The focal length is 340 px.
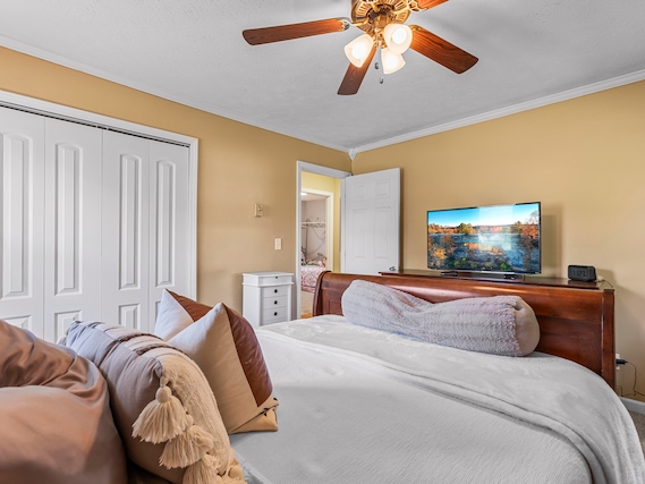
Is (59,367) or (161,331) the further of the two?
(161,331)

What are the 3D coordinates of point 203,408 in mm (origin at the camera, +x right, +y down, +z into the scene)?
(-223, 314, 646)

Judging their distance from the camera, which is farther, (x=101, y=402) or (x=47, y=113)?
(x=47, y=113)

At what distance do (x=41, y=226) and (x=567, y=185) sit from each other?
3.95 metres

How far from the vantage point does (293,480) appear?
28.3 inches

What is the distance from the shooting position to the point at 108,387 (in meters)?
0.63

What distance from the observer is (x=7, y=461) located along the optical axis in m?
0.39

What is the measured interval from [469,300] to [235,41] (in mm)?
2075

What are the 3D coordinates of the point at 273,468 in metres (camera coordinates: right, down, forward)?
(-0.11, 0.50, 0.76)

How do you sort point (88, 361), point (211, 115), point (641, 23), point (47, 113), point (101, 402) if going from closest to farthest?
1. point (101, 402)
2. point (88, 361)
3. point (641, 23)
4. point (47, 113)
5. point (211, 115)

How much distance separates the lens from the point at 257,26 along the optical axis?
2.01 meters

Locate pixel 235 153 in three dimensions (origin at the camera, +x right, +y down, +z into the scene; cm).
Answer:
(-85, -87, 336)

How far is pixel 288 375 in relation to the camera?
1.29 metres

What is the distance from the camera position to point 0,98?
7.18ft

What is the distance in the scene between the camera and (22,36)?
85.4 inches

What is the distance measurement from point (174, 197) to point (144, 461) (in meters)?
2.66

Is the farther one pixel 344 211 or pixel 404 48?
pixel 344 211

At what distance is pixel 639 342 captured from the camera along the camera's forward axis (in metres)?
2.37

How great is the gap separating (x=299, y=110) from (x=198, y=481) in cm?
312

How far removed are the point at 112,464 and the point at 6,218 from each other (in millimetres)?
2428

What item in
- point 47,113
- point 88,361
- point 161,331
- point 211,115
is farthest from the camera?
point 211,115

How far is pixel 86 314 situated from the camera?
97.9 inches

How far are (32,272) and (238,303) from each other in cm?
158
